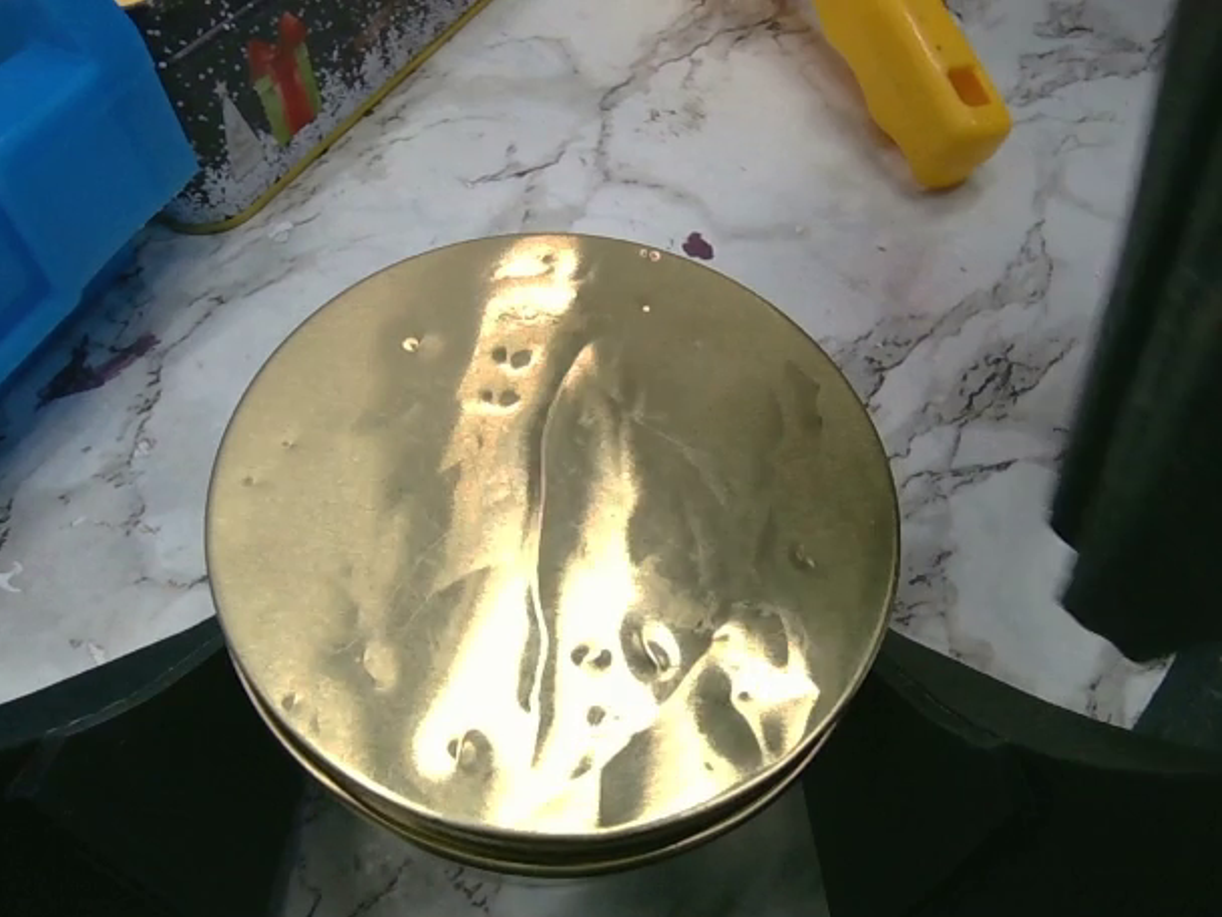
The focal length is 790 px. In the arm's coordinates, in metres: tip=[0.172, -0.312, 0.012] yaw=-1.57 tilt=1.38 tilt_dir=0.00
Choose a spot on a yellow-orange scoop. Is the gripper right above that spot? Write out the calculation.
Yellow-orange scoop: pixel (933, 99)
Where the gripper would land: (549, 590)
Error right in the image ~ 0.096 m
Error up in the image ~ 0.131 m
Image right, in the arm's axes = (cos(yaw), sin(yaw)) = (cos(-1.57), sin(-1.57)) = (0.001, -1.000)
Image up, in the arm's axes = (-sin(yaw), cos(yaw)) = (1.000, 0.001)
Move = error right * image right + error up * image up = 0.096 * (0.001, -1.000) + 0.131 * (1.000, 0.001) = (0.131, -0.096) m
Target = tip + move = (0.172, -0.312) + (0.131, -0.096) = (0.303, -0.408) m
Length of the move = sqrt(0.131**2 + (-0.096)**2) = 0.162 m
Lined up (within 0.02 m)? 0.162 >= 0.02, so no
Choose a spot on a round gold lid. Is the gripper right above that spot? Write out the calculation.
Round gold lid: pixel (553, 505)
Where the gripper would land: (549, 590)
Error right in the image ~ 0.000 m
Error up in the image ~ -0.014 m (as if seen from straight overhead; perspective puts the point's pixel above the landing spot)
Image right, in the arm's axes = (cos(yaw), sin(yaw)) = (cos(-1.57), sin(-1.57)) = (0.001, -1.000)
Image up, in the arm's axes = (-sin(yaw), cos(yaw)) = (1.000, 0.001)
Move = error right * image right + error up * image up = 0.000 * (0.001, -1.000) + (-0.014) * (1.000, 0.001) = (-0.014, 0.000) m
Target = tip + move = (0.172, -0.312) + (-0.014, 0.000) = (0.158, -0.312) m
Length of the move = sqrt((-0.014)**2 + 0.000**2) = 0.014 m
Lined up (within 0.02 m)? 0.014 < 0.02, so yes
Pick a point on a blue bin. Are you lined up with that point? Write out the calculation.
Blue bin: pixel (63, 147)
Where the gripper would land: (549, 590)
Error right in the image ~ -0.090 m
Error up in the image ~ 0.066 m
Image right, in the arm's axes = (cos(yaw), sin(yaw)) = (cos(-1.57), sin(-1.57)) = (0.001, -1.000)
Image up, in the arm's axes = (-sin(yaw), cos(yaw)) = (1.000, 0.001)
Move = error right * image right + error up * image up = -0.090 * (0.001, -1.000) + 0.066 * (1.000, 0.001) = (0.066, 0.090) m
Target = tip + move = (0.172, -0.312) + (0.066, 0.090) = (0.238, -0.222) m
Length of the move = sqrt(0.066**2 + 0.090**2) = 0.112 m
Lined up (within 0.02 m)? 0.112 >= 0.02, so no
